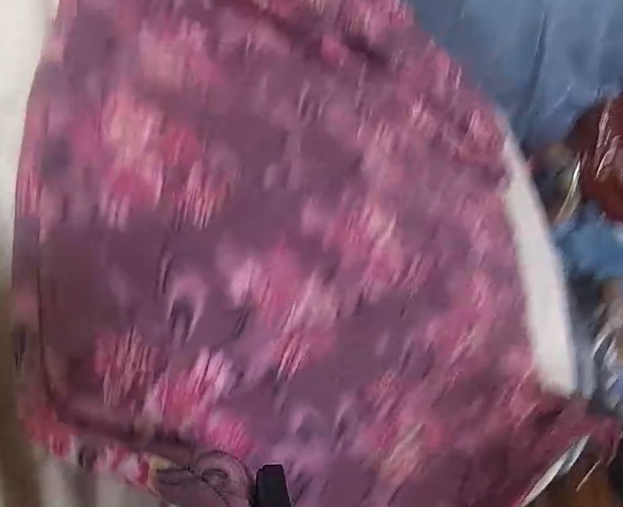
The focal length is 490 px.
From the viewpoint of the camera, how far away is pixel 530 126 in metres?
0.621

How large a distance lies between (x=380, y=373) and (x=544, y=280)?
14.71 inches

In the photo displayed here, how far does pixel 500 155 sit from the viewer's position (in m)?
0.440

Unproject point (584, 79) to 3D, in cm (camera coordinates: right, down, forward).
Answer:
(37.2, -25.1, 56.9)

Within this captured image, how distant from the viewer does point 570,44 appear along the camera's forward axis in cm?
52.8

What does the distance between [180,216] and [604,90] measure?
663 mm

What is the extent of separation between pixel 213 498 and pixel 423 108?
0.321 m

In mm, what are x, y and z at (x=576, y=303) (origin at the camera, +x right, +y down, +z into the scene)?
(386, 54, 639)

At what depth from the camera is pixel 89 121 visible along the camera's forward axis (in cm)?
16.1

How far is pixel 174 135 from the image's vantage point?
0.184 m

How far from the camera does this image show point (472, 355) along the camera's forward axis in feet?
0.985

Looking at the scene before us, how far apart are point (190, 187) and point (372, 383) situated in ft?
0.400

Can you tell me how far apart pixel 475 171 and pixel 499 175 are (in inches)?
2.01

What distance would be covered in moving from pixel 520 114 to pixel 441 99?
0.954ft

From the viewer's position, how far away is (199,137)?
19.3 centimetres

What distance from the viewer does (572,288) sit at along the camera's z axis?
0.644 meters

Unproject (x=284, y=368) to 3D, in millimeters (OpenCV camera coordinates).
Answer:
(-10, 45, 190)

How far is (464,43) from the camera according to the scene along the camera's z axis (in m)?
0.520
